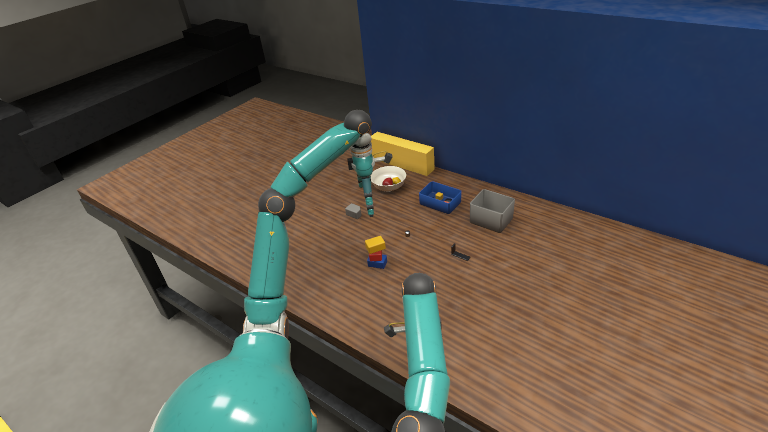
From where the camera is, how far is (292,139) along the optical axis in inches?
97.69

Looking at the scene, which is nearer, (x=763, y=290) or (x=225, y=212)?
(x=763, y=290)

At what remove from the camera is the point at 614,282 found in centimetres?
154.9

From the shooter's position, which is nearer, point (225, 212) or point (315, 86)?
point (225, 212)

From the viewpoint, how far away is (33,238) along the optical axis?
3453mm

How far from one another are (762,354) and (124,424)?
2.446 m

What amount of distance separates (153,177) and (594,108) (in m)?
1.897

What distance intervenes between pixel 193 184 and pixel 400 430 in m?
1.727

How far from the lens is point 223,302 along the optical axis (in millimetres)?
2806

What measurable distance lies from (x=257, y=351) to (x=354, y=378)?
129.2 centimetres

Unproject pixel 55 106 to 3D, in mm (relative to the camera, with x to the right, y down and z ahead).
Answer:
(-2708, -903, 4075)

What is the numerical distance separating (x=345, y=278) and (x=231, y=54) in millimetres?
3995

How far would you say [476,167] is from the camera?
80.01 inches

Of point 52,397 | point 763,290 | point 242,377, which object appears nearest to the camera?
point 242,377

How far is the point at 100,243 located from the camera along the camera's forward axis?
10.964 feet

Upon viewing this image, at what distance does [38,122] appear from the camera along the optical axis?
384.4 cm

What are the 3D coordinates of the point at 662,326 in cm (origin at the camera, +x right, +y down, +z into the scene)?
(79.0, 31.4, 140.3)

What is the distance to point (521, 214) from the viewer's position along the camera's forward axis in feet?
6.086

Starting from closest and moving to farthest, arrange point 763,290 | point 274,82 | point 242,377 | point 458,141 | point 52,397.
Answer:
point 242,377 → point 763,290 → point 458,141 → point 52,397 → point 274,82

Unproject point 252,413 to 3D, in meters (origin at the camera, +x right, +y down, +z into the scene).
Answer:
(-0.261, 0.392, 0.981)

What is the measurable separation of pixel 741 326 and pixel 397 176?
127.8 centimetres

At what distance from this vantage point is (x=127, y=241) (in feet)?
7.828

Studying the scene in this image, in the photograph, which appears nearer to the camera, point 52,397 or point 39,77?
point 52,397
